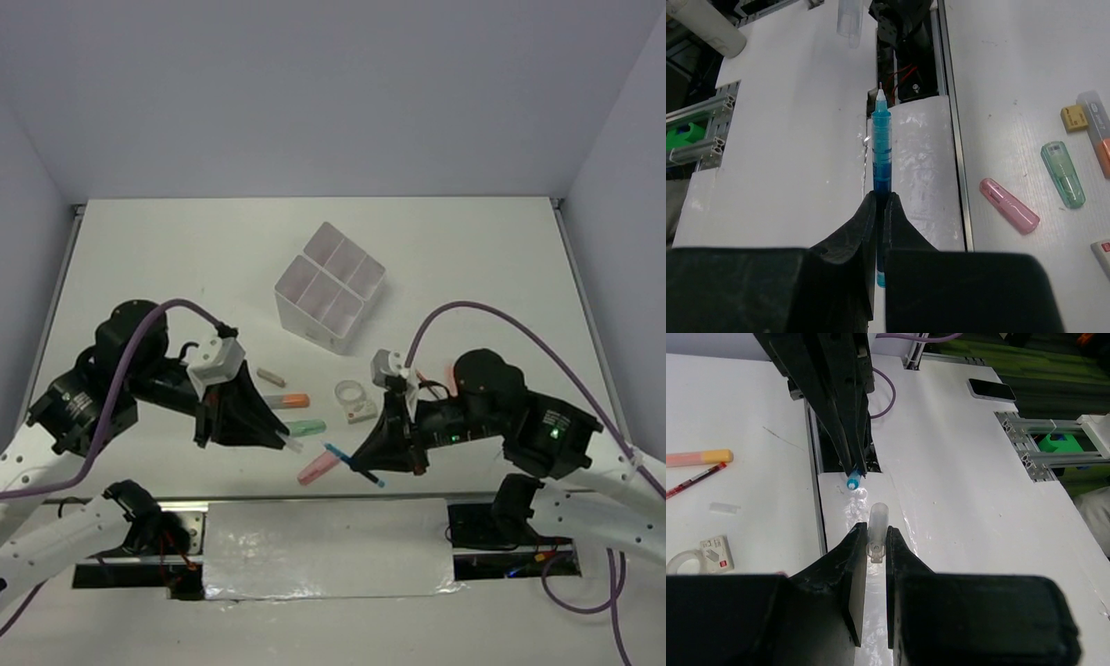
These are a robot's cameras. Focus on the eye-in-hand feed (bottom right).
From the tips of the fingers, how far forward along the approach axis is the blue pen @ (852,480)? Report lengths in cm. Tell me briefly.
The blue pen @ (852,480) is 7.2 centimetres ahead.

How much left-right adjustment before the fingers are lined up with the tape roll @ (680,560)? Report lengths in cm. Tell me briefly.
Around 28.7 centimetres to the left.

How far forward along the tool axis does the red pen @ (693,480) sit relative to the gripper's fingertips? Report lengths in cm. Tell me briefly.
Approximately 22.7 centimetres.

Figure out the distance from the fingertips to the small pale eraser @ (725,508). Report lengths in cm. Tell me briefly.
That's about 39.5 centimetres.

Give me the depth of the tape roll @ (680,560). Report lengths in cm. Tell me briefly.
38.0 centimetres.

